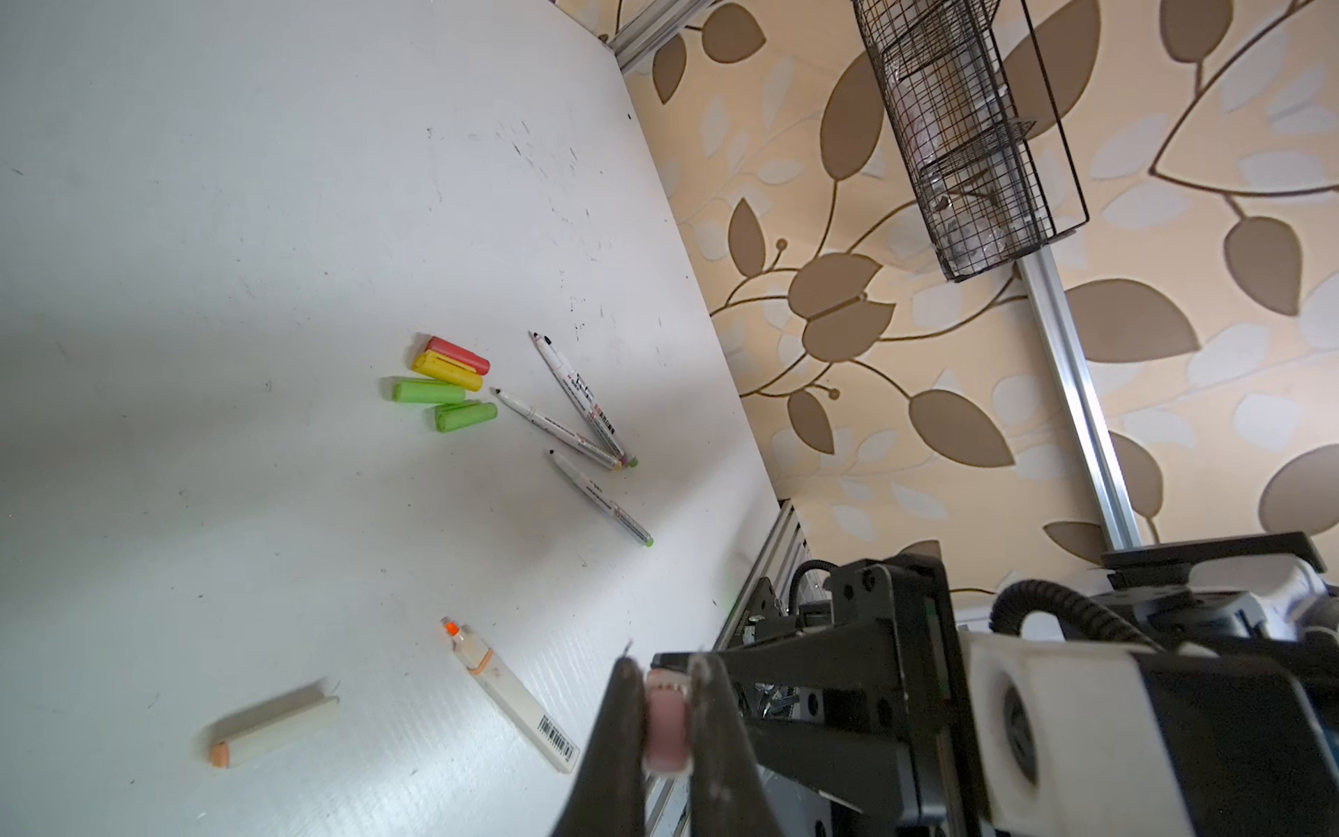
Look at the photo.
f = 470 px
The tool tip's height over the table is 19.5 cm.
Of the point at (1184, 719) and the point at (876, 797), the point at (1184, 719) is higher.
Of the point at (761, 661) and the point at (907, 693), the point at (907, 693) is higher.
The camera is 25.6 cm above the table.
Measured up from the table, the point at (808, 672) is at 19.6 cm.
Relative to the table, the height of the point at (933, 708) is 22.8 cm.
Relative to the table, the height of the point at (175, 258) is 0.0 cm.
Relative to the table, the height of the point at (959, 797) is 22.8 cm.
